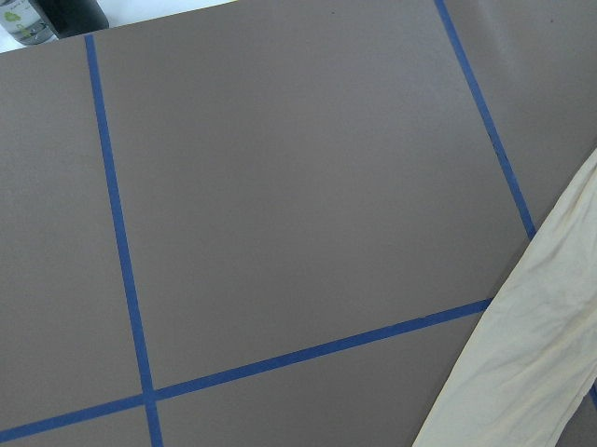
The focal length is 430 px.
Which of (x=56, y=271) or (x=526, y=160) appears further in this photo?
(x=526, y=160)

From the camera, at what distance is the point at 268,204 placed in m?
0.44

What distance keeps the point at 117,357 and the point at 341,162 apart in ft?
0.95

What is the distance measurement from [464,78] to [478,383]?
318 millimetres

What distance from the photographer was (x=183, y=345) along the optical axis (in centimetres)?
40.7

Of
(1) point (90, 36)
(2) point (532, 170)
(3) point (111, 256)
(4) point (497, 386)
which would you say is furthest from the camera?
(1) point (90, 36)

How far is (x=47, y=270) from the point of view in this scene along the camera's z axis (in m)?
0.42

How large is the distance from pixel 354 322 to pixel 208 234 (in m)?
0.17

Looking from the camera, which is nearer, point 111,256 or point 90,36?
point 111,256

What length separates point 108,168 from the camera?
44.8 centimetres

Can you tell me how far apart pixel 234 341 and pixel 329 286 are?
0.10m

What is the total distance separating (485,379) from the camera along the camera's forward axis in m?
0.40

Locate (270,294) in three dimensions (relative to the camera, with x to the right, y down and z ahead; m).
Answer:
(-0.028, 0.066, 0.419)

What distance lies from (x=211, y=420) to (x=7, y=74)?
42.5 centimetres

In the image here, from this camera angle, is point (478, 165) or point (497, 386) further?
point (478, 165)

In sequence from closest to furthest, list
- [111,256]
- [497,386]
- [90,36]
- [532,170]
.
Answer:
1. [497,386]
2. [111,256]
3. [532,170]
4. [90,36]

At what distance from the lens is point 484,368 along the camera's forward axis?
15.86 inches

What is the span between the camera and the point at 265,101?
1.536 ft

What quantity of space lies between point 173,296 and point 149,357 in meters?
0.06

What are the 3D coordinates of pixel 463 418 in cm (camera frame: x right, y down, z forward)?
(14.8, 17.5, 39.2)

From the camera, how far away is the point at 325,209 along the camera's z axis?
44.0 centimetres

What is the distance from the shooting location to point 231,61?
0.48m

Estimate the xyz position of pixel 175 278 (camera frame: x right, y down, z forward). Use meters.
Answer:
(-0.120, 0.051, 0.422)
